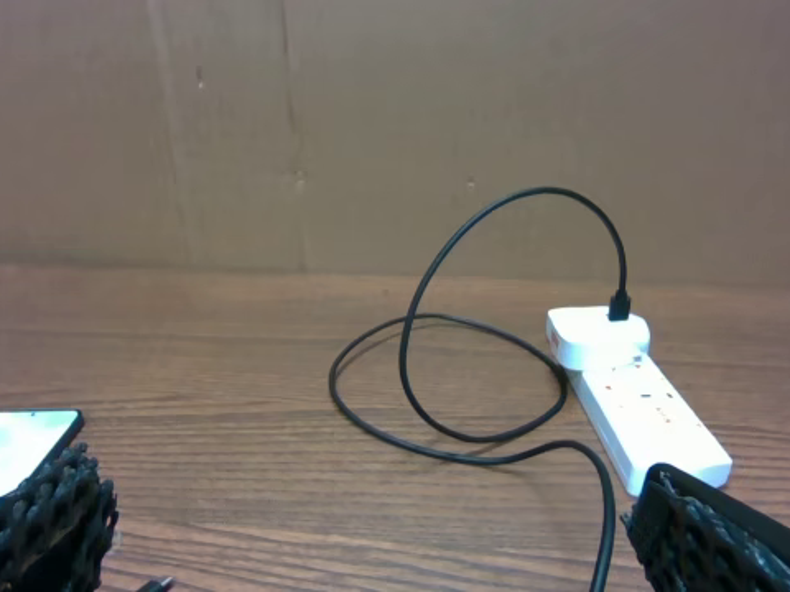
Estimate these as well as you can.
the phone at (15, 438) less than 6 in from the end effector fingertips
No.

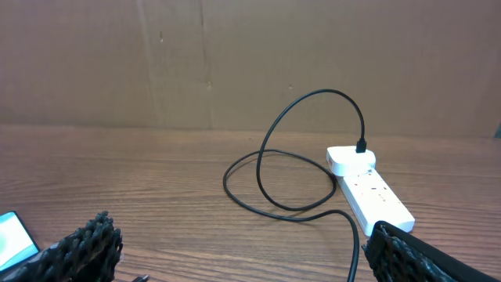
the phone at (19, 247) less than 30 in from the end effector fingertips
Yes.

